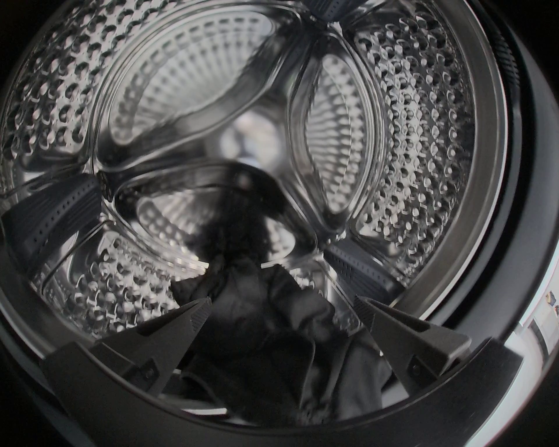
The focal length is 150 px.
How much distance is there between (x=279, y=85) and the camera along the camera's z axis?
143mm

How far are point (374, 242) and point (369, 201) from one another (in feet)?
0.271

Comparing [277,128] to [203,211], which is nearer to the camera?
[277,128]

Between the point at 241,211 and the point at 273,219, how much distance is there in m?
0.056

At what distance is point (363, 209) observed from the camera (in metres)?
0.284

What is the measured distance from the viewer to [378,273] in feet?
0.594

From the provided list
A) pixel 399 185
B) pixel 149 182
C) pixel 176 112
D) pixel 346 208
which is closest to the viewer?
pixel 176 112

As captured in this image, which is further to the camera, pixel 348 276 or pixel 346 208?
pixel 346 208

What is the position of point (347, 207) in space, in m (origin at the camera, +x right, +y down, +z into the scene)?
(0.143, -0.032, 0.297)

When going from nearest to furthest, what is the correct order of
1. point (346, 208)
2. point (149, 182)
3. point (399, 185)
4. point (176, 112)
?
point (176, 112) → point (149, 182) → point (399, 185) → point (346, 208)

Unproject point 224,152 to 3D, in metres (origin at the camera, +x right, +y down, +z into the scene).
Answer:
(-0.067, -0.088, 0.170)

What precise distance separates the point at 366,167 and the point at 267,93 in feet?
0.771

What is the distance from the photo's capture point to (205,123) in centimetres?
14.7

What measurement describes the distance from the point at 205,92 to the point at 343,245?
317 millimetres

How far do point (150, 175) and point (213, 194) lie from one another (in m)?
0.096

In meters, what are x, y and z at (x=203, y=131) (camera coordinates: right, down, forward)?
(-0.088, -0.109, 0.151)

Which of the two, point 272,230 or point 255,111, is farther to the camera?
point 272,230

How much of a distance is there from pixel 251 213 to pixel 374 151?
0.264m

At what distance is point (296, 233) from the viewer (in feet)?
0.937

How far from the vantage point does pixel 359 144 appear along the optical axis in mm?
269

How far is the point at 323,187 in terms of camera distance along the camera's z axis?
0.257 m

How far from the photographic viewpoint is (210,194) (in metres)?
0.209

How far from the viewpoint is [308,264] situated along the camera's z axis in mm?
312
